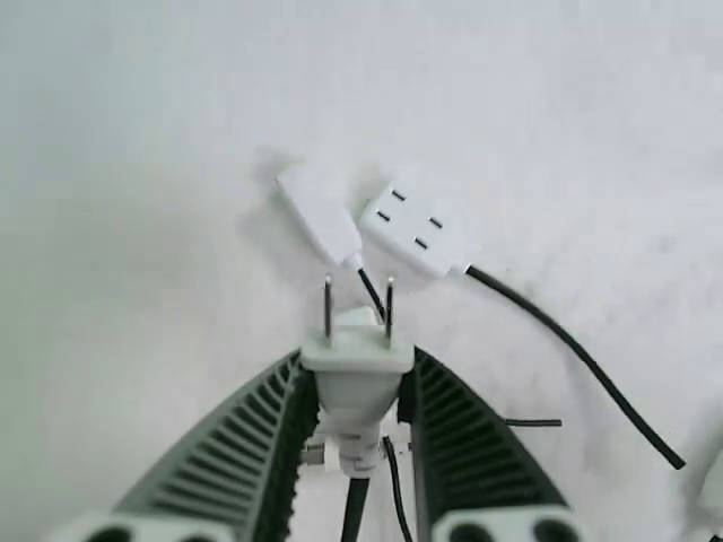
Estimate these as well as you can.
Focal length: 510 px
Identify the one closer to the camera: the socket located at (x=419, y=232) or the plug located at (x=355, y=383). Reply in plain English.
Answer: Comparing the socket located at (x=419, y=232) with the plug located at (x=355, y=383), the nearer to the camera is the plug.
